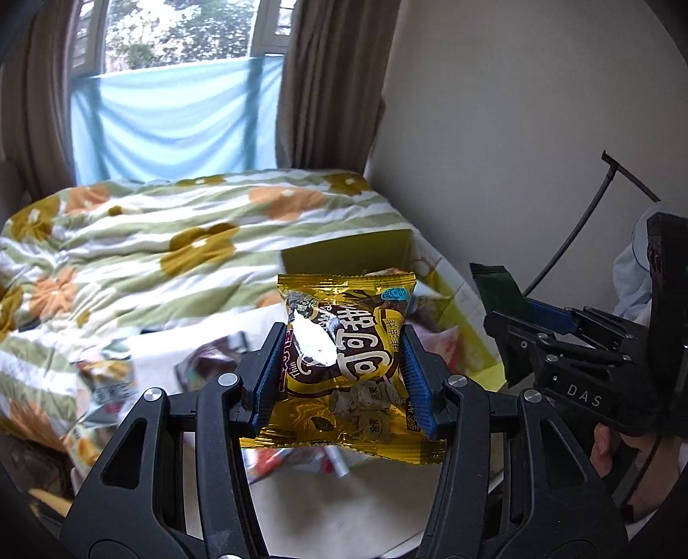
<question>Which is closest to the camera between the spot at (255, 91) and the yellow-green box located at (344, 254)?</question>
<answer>The yellow-green box located at (344, 254) is nearer.</answer>
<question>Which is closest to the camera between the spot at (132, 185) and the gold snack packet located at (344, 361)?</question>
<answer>The gold snack packet located at (344, 361) is nearer.</answer>
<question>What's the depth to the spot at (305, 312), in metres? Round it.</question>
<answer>Depth: 0.12 metres.</answer>
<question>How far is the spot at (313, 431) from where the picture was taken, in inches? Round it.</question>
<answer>Maybe 3 inches.</answer>
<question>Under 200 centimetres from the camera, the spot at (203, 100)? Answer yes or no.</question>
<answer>Yes</answer>
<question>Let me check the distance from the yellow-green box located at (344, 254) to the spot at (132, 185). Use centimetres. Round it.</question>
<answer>It comes to 122 centimetres.</answer>
